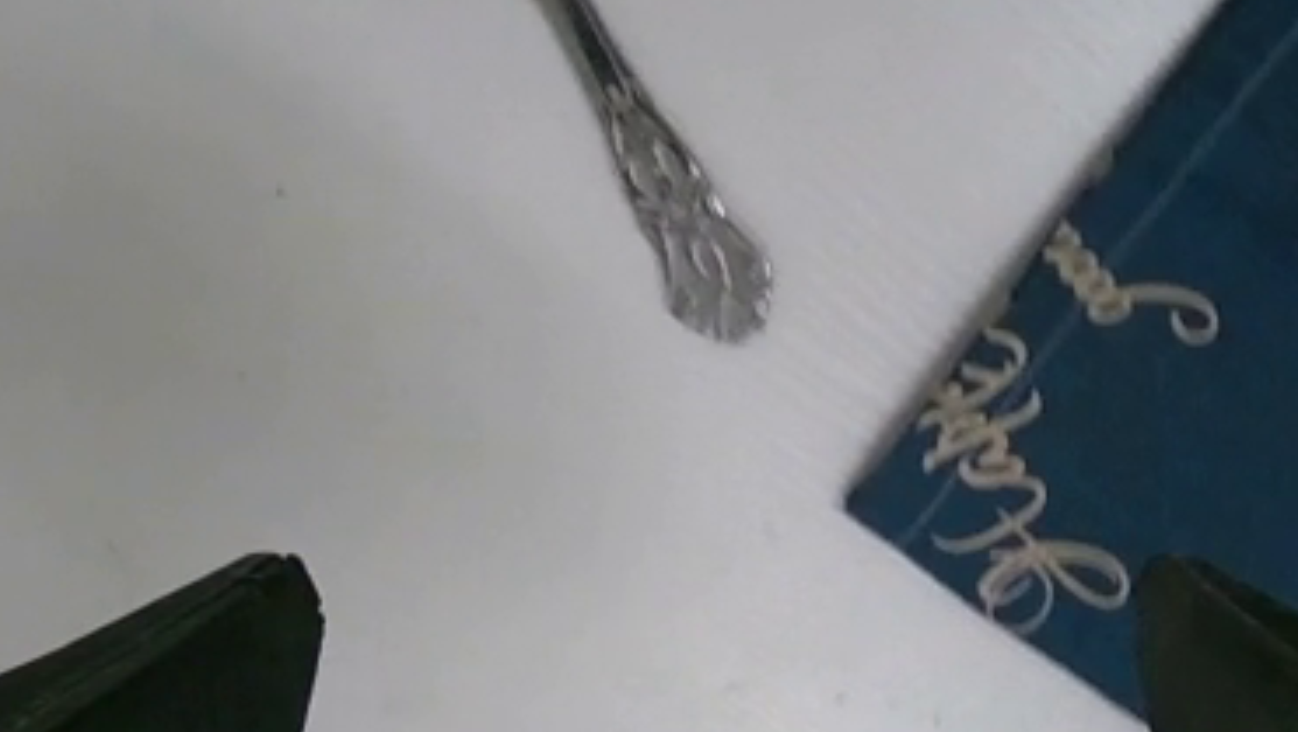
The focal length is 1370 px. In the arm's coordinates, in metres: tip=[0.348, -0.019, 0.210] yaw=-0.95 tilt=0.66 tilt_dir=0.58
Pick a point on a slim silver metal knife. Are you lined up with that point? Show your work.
Slim silver metal knife: pixel (715, 271)
Where the gripper would land if lowered straight down: (728, 320)
Offset right in the picture ≈ -0.003 m
Offset up in the picture ≈ 0.012 m
Picture right, in the arm's axes = (cos(yaw), sin(yaw)) = (cos(-0.95), sin(-0.95)) = (0.582, -0.813)
Picture up, in the arm's axes = (-sin(yaw), cos(yaw)) = (0.813, 0.582)
Move = offset right × picture right + offset up × picture up = -0.003 × (0.582, -0.813) + 0.012 × (0.813, 0.582) = (0.008, 0.009) m
Target = tip + move = (0.348, -0.019) + (0.008, 0.009) = (0.356, -0.010) m
Distance to move = √(0.008² + 0.009²) = 0.012 m
Lined up (within 0.02 m)? 0.012 < 0.02, so yes
